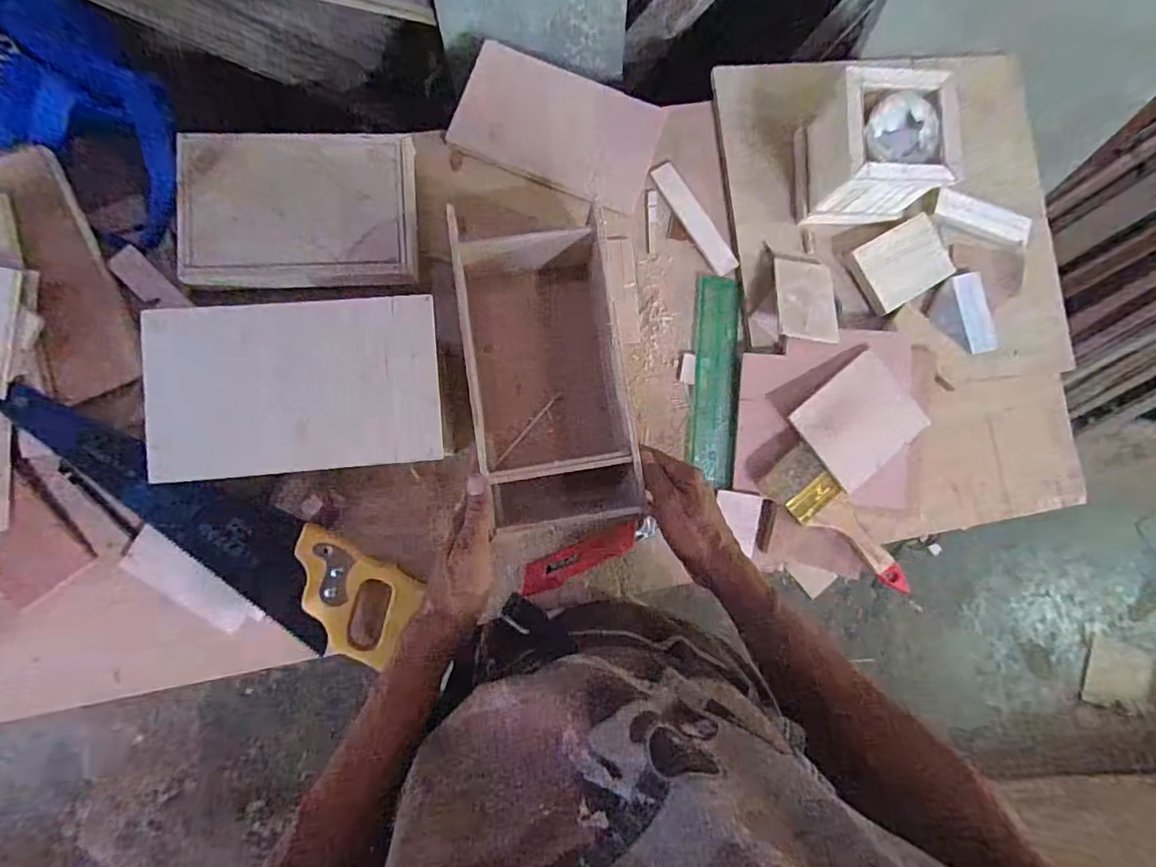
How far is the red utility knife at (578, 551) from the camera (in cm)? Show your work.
Opposite edges: (517, 590), (654, 522)
Physical size across the line of sight ≈ 15.8 cm
Size in the image = √((654 - 517)² + (590 - 522)²) = 153 px
Focal length ≈ 550 px
Depth = focal length · physical size / size in the image = 550 · 15.8 / 153 = 56.8 cm
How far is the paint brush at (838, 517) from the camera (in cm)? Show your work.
Opposite edges: (790, 450), (907, 594)
Physical size across the line of sight ≈ 19.4 cm
Size in the image = √((907 - 790)² + (594 - 450)²) = 186 px
Depth = focal length · physical size / size in the image = 550 · 19.4 / 186 = 57.4 cm
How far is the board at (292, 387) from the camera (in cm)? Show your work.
Opposite edges: (143, 396), (439, 380)
Physical size across the line of sight ≈ 23.6 cm
Size in the image = √((439 - 143)² + (396 - 380)²) = 296 px
Depth = focal length · physical size / size in the image = 550 · 23.6 / 296 = 43.9 cm
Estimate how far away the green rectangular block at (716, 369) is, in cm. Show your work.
Opposite edges: (720, 276), (708, 481)
Physical size across the line of sight ≈ 22.7 cm
Size in the image = √((720 - 708)² + (481 - 276)²) = 205 px
Depth = focal length · physical size / size in the image = 550 · 22.7 / 205 = 60.9 cm
